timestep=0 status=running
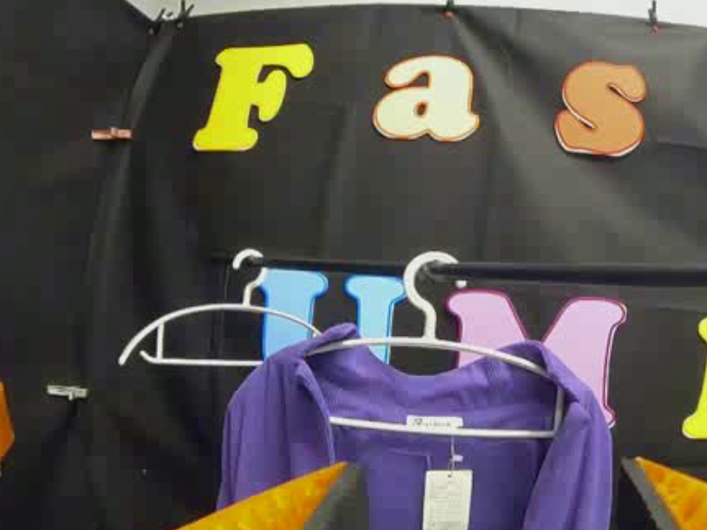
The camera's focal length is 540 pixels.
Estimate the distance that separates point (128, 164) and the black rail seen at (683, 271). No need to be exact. 123 cm
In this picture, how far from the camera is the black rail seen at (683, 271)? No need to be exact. 31 cm
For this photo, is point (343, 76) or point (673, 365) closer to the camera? point (673, 365)
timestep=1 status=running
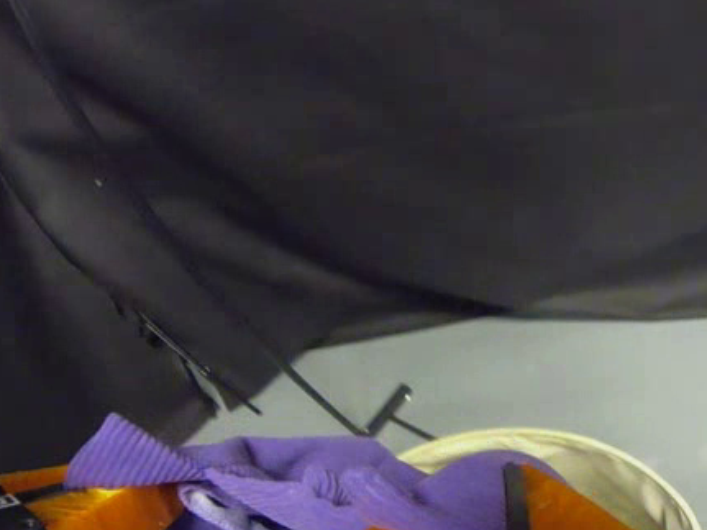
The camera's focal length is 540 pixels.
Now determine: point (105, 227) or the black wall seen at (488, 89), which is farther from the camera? point (105, 227)
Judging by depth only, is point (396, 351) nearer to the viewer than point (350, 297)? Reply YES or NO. NO
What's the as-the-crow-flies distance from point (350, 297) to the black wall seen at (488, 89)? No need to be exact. 59 cm
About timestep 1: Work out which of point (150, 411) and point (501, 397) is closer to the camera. point (501, 397)
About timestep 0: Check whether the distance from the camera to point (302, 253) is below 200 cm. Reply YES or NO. YES
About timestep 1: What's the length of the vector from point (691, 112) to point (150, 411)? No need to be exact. 148 cm
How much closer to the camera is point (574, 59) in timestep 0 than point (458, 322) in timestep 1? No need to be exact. 31 cm
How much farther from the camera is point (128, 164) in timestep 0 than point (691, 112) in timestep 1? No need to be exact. 58 cm
